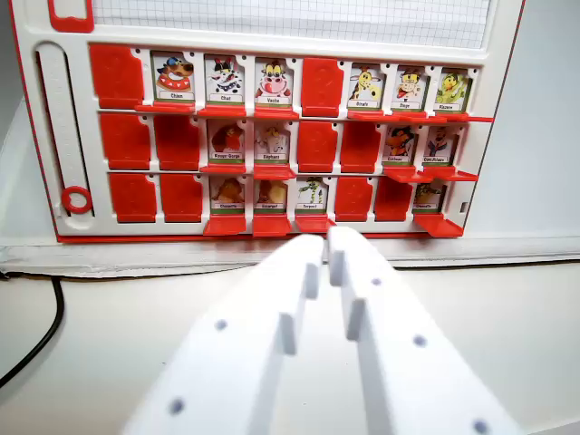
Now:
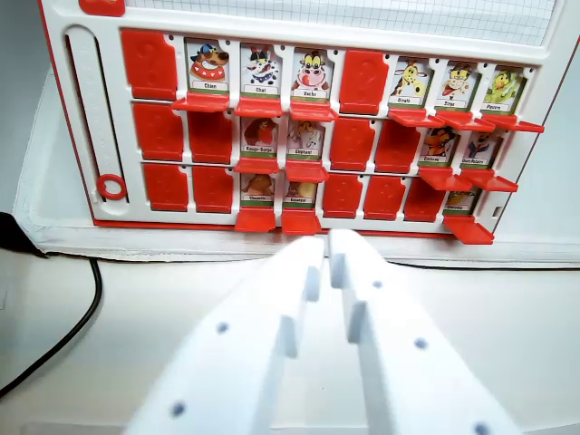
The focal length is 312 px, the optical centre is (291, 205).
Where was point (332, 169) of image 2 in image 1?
[299, 171]
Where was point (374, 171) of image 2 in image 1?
[341, 172]
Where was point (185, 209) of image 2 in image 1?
[153, 220]
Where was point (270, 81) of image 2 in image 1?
[234, 89]
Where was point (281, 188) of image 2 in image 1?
[251, 194]
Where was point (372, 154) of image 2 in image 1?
[337, 155]
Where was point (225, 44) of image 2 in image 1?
[189, 56]
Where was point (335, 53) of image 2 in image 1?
[294, 61]
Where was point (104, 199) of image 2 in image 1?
[69, 214]
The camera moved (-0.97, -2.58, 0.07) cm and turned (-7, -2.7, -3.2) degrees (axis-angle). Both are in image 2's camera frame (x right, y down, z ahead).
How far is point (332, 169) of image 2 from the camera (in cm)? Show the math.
Match in image 1: (299, 171)
Lens distortion: small
With the camera's turn undone = (299, 171) rotated by (7, 2.7, 3.2) degrees = (317, 133)
Shift in y = 133 - 169 = -36 px
Pixels from centre = 133 - 205 = -72 px
Depth = (focal length · move down - pixels from centre · move ahead) / shift = (312 · (-2.58) - (-72) · 0.07) / (-36) = (-804.96 - (-5.04)) / (-36) = -799.92 / (-36) = 22.2 cm
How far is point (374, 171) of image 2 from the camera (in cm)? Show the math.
Match in image 1: (341, 172)
Lens distortion: small
With the camera's turn undone = (341, 172) rotated by (7, 2.7, 3.2) degrees = (360, 136)
Shift in y = 136 - 171 = -35 px
Pixels from centre = 136 - 205 = -69 px
Depth = (focal length · move down - pixels from centre · move ahead) / shift = (312 · (-2.58) - (-69) · 0.07) / (-35) = (-804.96 - (-4.83)) / (-35) = -800.13 / (-35) = 22.9 cm
